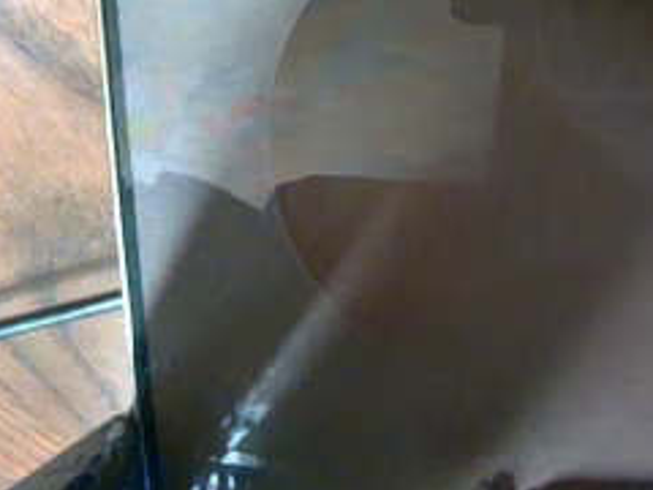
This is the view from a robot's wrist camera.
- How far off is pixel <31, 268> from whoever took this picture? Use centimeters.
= 25.1
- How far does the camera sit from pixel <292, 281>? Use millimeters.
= 86
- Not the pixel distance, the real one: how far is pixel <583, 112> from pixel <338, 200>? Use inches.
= 0.9
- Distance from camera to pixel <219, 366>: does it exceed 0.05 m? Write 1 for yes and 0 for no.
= 1
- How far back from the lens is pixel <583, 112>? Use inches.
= 2.9
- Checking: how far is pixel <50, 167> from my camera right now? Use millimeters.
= 221
